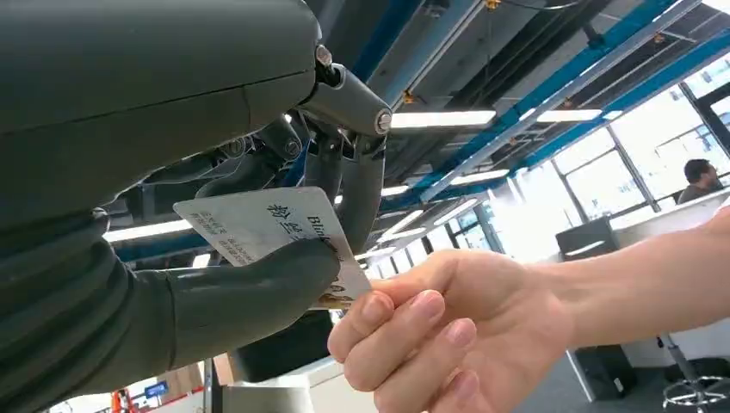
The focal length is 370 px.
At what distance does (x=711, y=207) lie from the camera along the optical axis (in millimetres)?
1803

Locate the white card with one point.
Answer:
(267, 237)
